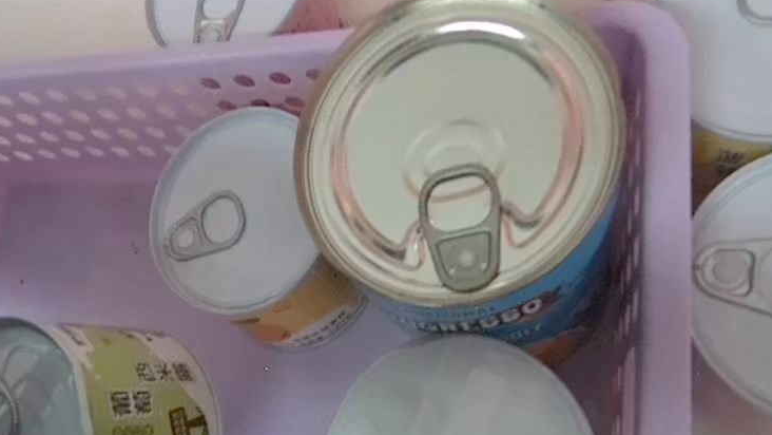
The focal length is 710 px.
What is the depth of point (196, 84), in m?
0.28
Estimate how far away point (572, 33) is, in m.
0.18
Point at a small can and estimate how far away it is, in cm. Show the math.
Pixel: (460, 149)
Edges: (302, 122), (617, 194)
Span in the image = √((617 - 302)² + (194 - 122)²) = 323 px
True span ≈ 8.9 cm
Distance = focal length · true span / span in the image = 710 · 8.9 / 323 = 19.6 cm
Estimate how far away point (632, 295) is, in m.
0.21
